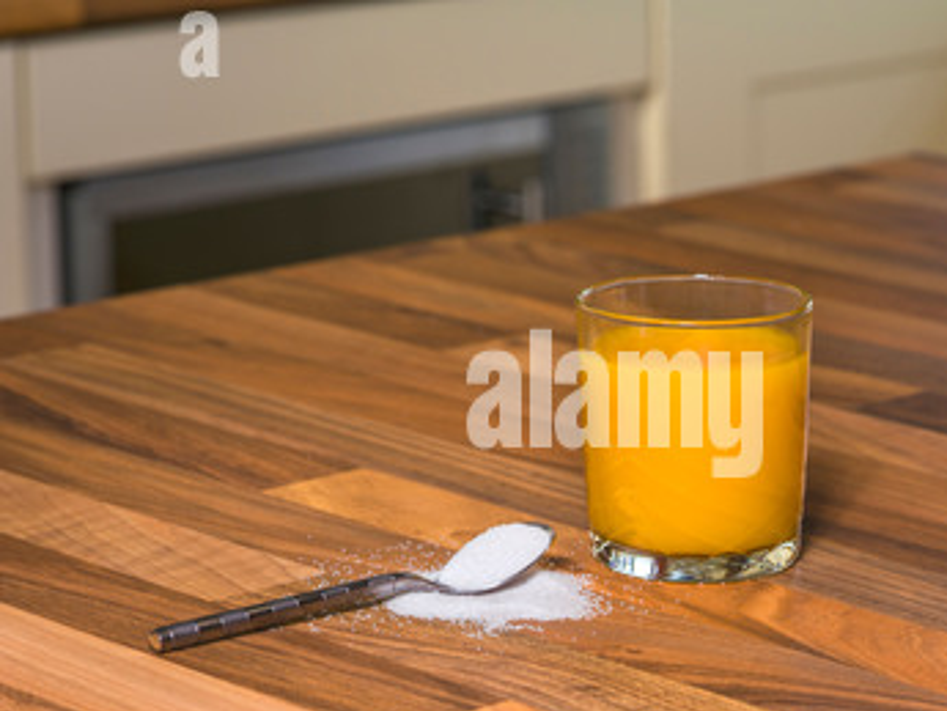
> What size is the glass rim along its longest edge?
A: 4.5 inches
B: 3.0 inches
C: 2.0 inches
B
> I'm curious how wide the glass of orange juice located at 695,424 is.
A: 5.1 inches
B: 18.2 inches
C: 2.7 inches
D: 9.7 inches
C
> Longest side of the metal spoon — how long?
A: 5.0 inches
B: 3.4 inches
A
